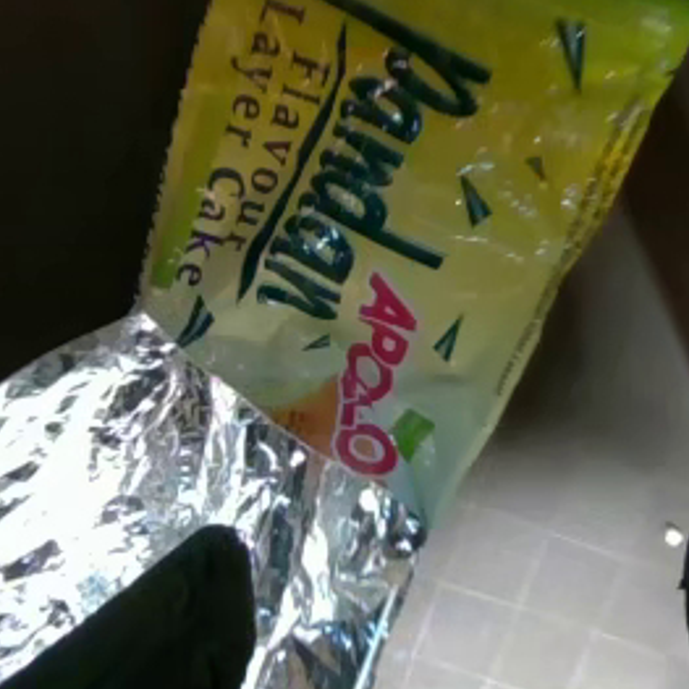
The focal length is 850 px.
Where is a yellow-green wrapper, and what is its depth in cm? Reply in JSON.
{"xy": [436, 58], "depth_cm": 9.2}
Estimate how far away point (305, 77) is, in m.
0.095
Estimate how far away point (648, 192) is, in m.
0.121
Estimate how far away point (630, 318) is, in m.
0.125
